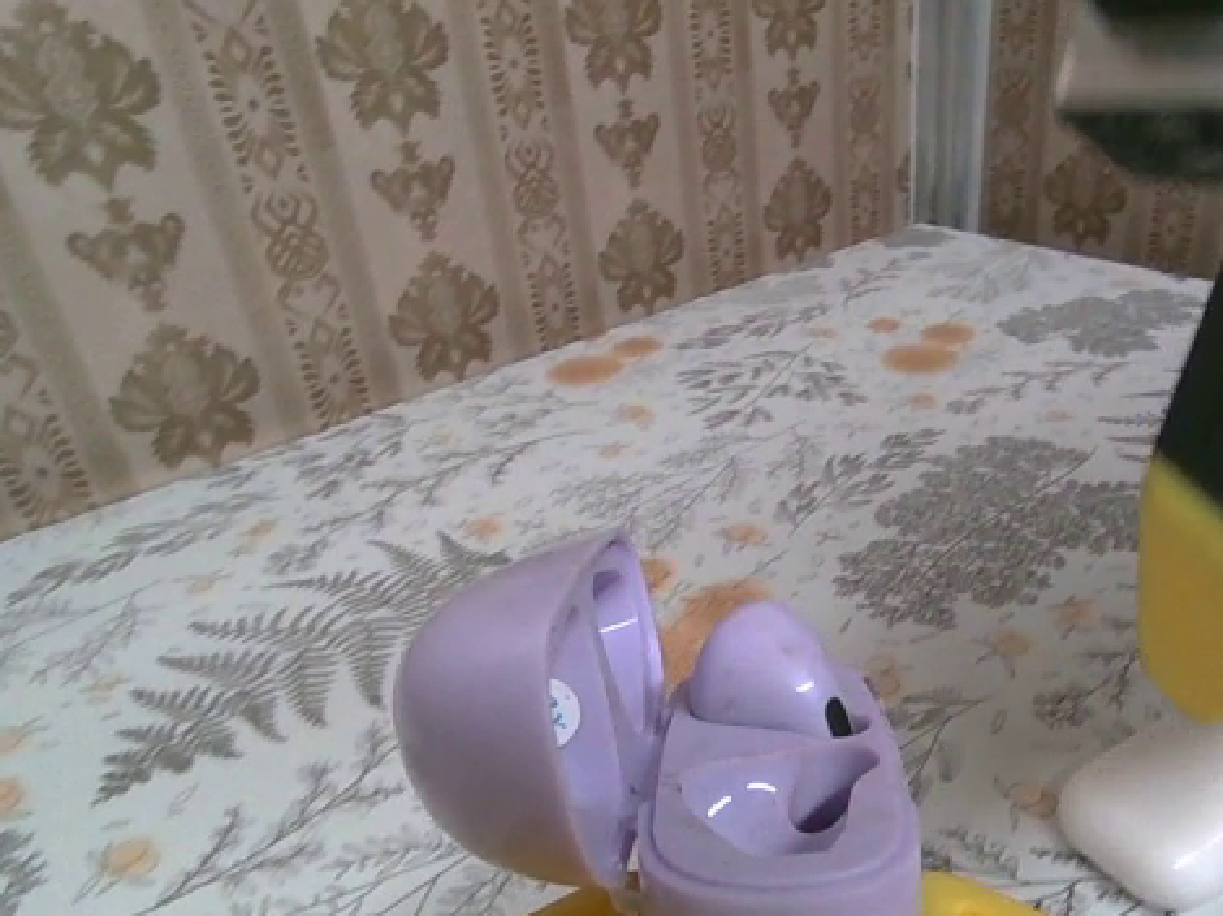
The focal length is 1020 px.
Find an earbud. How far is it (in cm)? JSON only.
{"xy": [763, 675], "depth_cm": 8.9}
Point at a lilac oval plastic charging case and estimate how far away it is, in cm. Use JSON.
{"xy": [735, 886], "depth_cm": 6.4}
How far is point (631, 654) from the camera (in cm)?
9.4
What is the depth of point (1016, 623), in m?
0.345
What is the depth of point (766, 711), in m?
0.088
